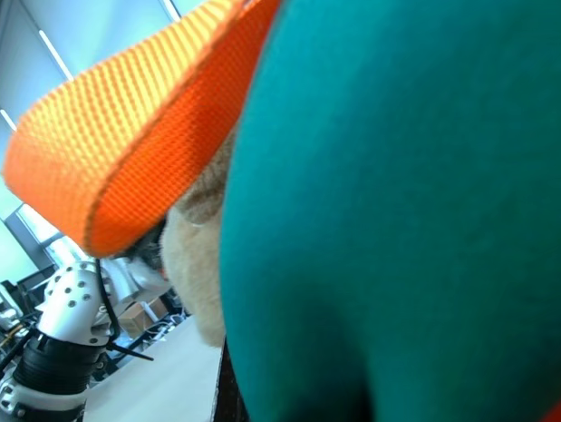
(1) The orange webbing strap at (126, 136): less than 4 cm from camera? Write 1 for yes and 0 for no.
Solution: 0
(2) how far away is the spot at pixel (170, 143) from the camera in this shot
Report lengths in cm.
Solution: Around 7.4 cm.
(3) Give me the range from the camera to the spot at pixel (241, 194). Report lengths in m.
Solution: Maybe 0.065 m.
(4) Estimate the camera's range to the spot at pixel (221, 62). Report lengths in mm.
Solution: It's roughly 72 mm from the lens.
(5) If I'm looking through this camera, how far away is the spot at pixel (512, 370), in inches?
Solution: The camera is 2.3 in from the spot at pixel (512, 370).
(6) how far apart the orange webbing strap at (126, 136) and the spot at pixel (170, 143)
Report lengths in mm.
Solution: Close to 9 mm.
